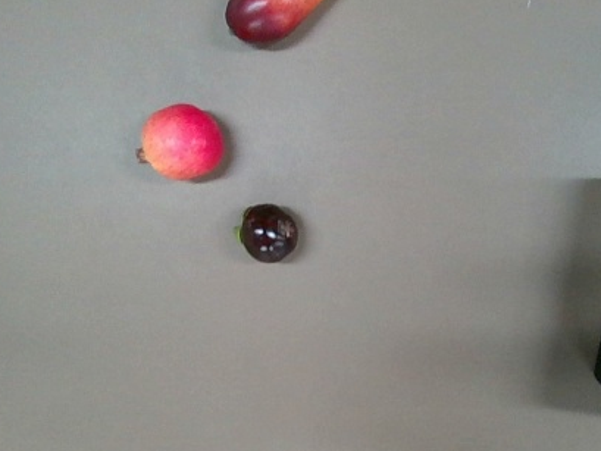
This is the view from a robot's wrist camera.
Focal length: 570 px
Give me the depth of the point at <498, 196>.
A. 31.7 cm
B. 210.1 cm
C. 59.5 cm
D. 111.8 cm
C
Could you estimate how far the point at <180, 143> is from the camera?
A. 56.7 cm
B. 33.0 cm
A
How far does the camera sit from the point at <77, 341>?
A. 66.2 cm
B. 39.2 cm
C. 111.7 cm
A
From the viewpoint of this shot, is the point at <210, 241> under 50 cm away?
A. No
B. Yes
A
